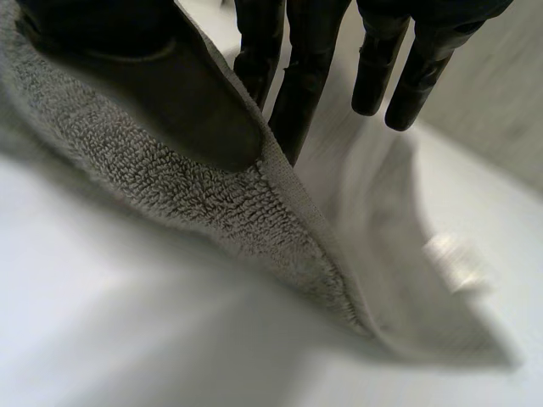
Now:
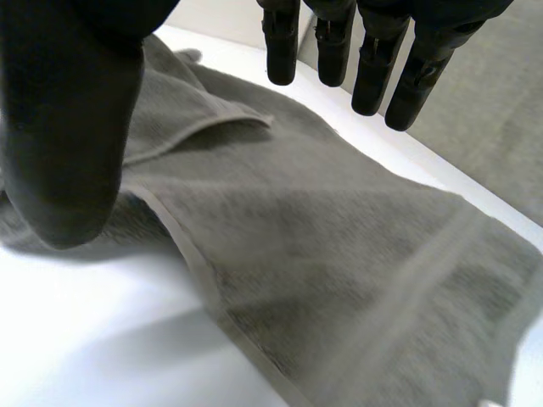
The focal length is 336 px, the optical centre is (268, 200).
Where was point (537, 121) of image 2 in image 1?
[460, 49]
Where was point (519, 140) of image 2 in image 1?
[446, 69]
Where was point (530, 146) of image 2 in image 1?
[456, 74]
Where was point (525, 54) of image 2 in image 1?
out of view
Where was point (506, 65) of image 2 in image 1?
out of view
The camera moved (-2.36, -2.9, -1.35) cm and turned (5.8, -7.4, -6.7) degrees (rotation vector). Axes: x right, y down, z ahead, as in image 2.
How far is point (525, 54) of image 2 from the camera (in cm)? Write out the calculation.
In image 1: out of view, so can't triangulate
Depth by eye: about 58.7 cm
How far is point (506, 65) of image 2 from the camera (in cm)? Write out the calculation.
In image 1: out of view, so can't triangulate
Depth by eye: about 60.9 cm
